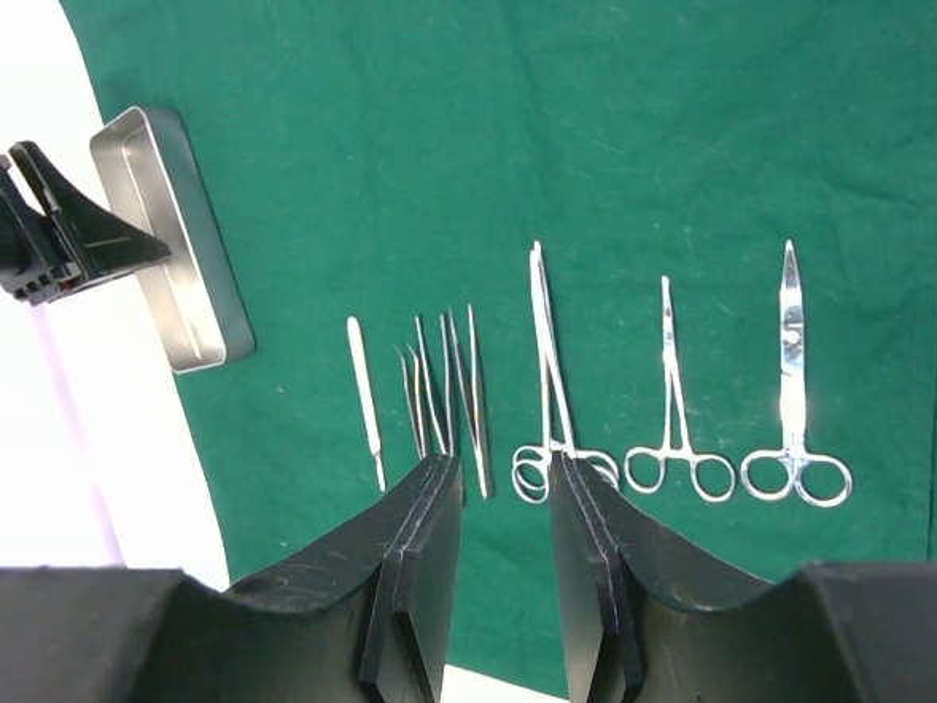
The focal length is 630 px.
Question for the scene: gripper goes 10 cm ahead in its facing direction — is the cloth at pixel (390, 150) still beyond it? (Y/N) Y
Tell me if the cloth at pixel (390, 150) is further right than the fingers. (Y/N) N
